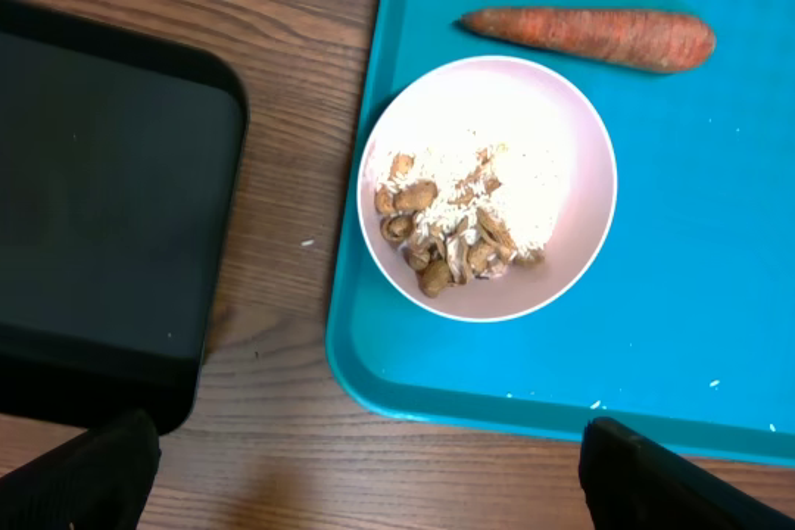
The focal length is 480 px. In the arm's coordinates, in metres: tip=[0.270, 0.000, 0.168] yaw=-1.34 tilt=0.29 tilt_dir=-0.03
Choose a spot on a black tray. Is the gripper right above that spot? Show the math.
Black tray: at (72, 118)
Going straight down, the gripper lands at: (345, 278)
Error right in the picture ≈ -0.137 m
Error up in the picture ≈ 0.081 m
Picture right, in the arm's axes = (cos(yaw), sin(yaw)) = (cos(-1.34), sin(-1.34)) = (0.229, -0.973)
Picture up, in the arm's axes = (-sin(yaw), cos(yaw)) = (0.973, 0.229)
Move = error right × picture right + error up × picture up = -0.137 × (0.229, -0.973) + 0.081 × (0.973, 0.229) = (0.047, 0.152) m
Goal = tip + move = (0.270, 0.000) + (0.047, 0.152) = (0.317, 0.152) m
Length of the move = √(0.047² + 0.152²) = 0.159 m
Lined up (within 0.02 m)? 0.159 ≥ 0.02, so no
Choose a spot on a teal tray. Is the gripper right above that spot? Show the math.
Teal tray: at (698, 308)
Going straight down, the gripper lands at: (345, 278)
Error right in the picture ≈ 0.213 m
Error up in the picture ≈ -0.021 m
Picture right, in the arm's axes = (cos(yaw), sin(yaw)) = (cos(-1.34), sin(-1.34)) = (0.229, -0.973)
Picture up, in the arm's axes = (-sin(yaw), cos(yaw)) = (0.973, 0.229)
Move = error right × picture right + error up × picture up = 0.213 × (0.229, -0.973) + (-0.021) × (0.973, 0.229) = (0.028, -0.212) m
Goal = tip + move = (0.270, 0.000) + (0.028, -0.212) = (0.298, -0.212) m
Length of the move = √(0.028² + (-0.212)²) = 0.214 m
Lined up (within 0.02 m)? 0.214 ≥ 0.02, so no
